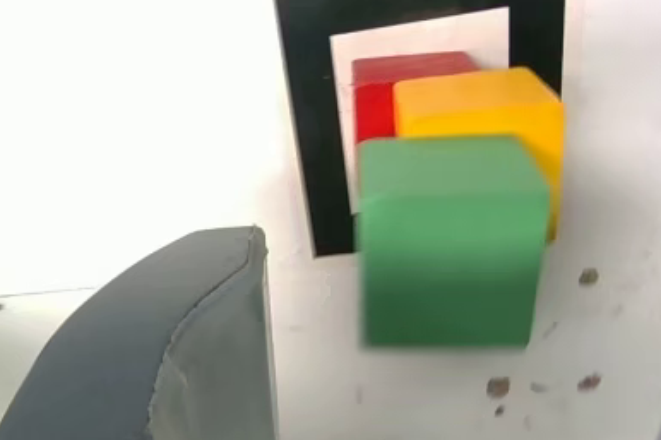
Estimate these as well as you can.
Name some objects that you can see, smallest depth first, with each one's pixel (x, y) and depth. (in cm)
yellow cube: [516, 101]; 16.6 cm
red cube: [374, 79]; 21.1 cm

